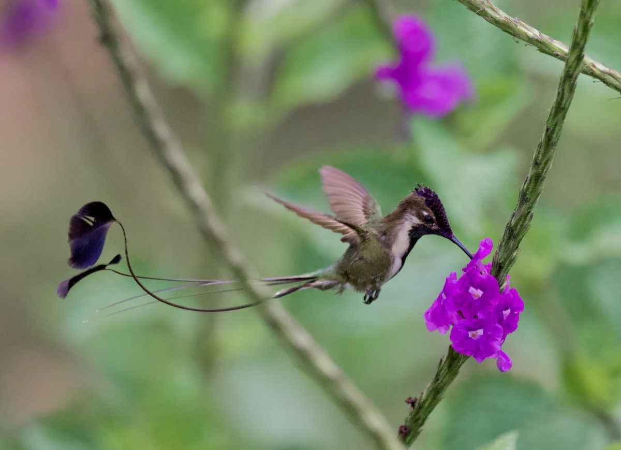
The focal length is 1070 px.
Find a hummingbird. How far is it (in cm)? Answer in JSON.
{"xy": [345, 218], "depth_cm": 36.8}
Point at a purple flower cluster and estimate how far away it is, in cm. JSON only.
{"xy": [476, 310], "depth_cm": 30.3}
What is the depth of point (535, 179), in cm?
29.0
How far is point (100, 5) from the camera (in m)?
0.35
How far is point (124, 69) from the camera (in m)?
0.35
